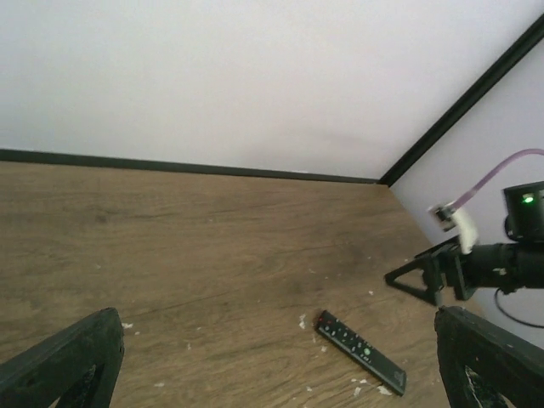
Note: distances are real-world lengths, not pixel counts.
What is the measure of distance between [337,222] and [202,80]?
14.80 inches

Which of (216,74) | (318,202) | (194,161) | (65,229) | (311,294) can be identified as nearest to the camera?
(65,229)

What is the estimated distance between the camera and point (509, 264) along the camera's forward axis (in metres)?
0.396

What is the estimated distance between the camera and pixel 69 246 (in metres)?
0.376

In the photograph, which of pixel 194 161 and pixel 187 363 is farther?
pixel 194 161

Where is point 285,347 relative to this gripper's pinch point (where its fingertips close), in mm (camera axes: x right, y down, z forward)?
(12, 147, 336)

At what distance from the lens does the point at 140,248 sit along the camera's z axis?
42.0 centimetres

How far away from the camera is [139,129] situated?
502 millimetres

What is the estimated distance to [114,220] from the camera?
42.9 centimetres

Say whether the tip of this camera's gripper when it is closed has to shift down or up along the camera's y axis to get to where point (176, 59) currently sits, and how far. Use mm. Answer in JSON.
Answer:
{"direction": "up", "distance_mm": 231}

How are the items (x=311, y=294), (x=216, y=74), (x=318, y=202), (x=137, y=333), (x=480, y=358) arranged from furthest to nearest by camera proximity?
1. (x=318, y=202)
2. (x=311, y=294)
3. (x=216, y=74)
4. (x=137, y=333)
5. (x=480, y=358)

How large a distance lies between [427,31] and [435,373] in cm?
58.8

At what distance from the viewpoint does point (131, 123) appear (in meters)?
0.489

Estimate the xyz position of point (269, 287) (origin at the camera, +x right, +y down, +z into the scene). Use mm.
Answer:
(-8, 117, 483)

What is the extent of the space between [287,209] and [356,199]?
231 millimetres

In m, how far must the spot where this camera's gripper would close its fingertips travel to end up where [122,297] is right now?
0.329

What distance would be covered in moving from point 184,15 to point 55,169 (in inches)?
10.13

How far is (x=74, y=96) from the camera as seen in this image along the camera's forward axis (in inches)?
16.61

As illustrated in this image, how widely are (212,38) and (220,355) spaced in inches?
15.65

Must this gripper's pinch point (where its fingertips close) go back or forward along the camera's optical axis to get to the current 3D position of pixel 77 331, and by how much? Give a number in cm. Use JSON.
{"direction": "back", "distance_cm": 1.8}

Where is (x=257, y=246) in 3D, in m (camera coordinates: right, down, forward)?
(-0.028, 0.063, 0.525)

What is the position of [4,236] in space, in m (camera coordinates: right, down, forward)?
(-0.287, 0.032, 0.349)

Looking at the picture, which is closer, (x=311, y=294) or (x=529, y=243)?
(x=529, y=243)

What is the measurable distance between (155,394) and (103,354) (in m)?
0.289

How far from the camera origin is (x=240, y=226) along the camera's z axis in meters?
0.537

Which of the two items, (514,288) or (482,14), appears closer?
(514,288)

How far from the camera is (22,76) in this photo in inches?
14.96
